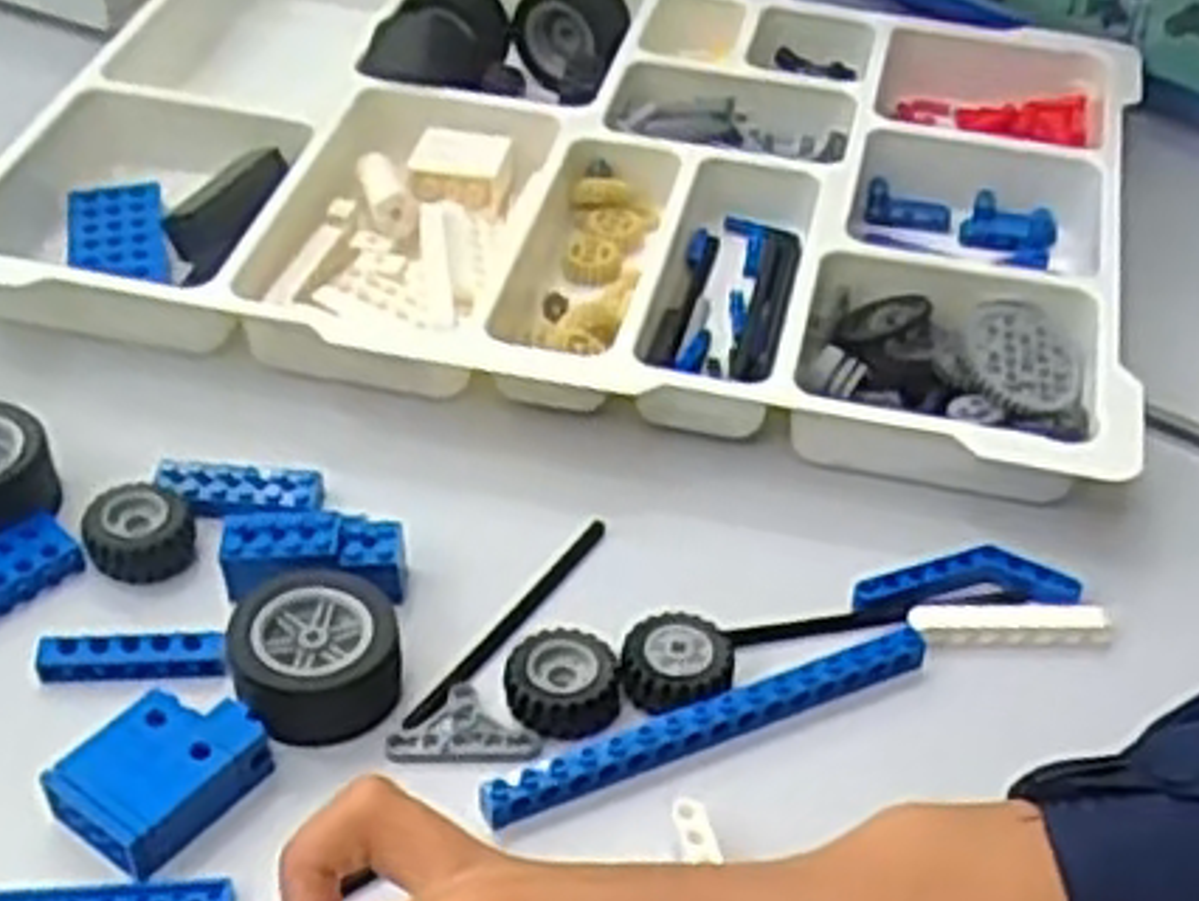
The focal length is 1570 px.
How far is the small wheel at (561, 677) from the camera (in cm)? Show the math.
Edges: (502, 684), (619, 684)
Physical size ≈ 3.0 cm
Apparent size = 619 − 502 = 117 px
Depth = focal length × physical size ÷ apparent size = 1570 × 3.0 ÷ 117 = 40.3 cm
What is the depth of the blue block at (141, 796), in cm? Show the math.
Edges: (79, 838), (239, 703)
Physical size ≈ 5.0 cm
Apparent size = √((239 − 79)² + (838 − 703)²) = 209 px
Depth = focal length × physical size ÷ apparent size = 1570 × 5.0 ÷ 209 = 37.6 cm
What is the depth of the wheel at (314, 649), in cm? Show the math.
Edges: (314, 569), (314, 748)
Physical size ≈ 4.6 cm
Apparent size = 748 − 569 = 179 px
Depth = focal length × physical size ÷ apparent size = 1570 × 4.6 ÷ 179 = 40.3 cm
